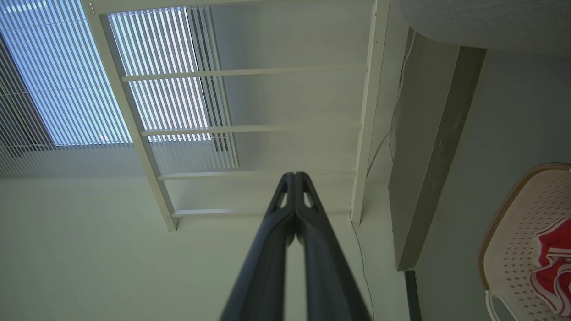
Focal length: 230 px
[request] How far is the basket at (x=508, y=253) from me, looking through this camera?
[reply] 0.396 metres.
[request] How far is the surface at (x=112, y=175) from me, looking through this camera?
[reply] 1.150 metres.
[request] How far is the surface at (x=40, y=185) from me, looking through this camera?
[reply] 1.155 metres.
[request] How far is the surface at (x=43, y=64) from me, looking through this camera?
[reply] 0.968 metres.
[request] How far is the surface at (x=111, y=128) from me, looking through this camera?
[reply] 1.147 metres.
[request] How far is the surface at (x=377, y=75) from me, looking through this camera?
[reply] 0.705 metres.
